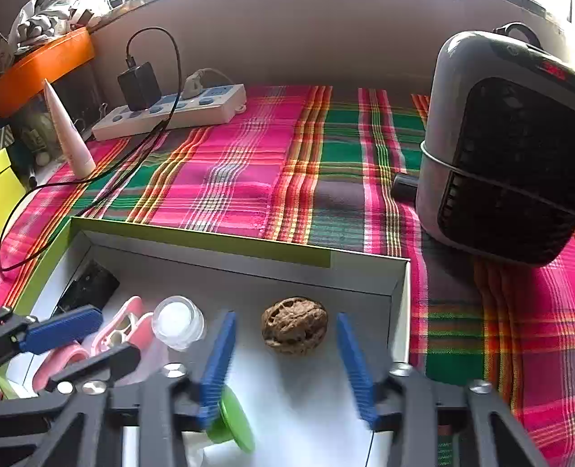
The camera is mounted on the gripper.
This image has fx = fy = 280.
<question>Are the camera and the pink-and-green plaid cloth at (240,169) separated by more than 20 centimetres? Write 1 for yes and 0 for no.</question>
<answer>1</answer>
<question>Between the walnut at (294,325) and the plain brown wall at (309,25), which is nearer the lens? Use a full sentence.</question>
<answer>Depth-wise, of the plain brown wall at (309,25) and the walnut at (294,325), the nearer is the walnut.</answer>
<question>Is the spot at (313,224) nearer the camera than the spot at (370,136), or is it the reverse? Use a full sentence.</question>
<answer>The spot at (313,224) and the spot at (370,136) differ in depth, and the closer of them is the spot at (313,224).</answer>
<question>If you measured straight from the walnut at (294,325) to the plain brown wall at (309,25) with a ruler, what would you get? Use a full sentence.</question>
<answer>The estimated distance from the plain brown wall at (309,25) to the walnut at (294,325) is 42.0 centimetres.</answer>
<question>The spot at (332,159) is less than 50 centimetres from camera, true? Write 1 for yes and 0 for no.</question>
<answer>1</answer>
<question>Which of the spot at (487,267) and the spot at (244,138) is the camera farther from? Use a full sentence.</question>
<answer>Seen from the camera, of the spot at (487,267) and the spot at (244,138) the further one is the spot at (244,138).</answer>
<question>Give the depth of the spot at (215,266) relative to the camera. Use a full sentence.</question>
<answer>From the lens, the spot at (215,266) is about 16.4 centimetres away.</answer>
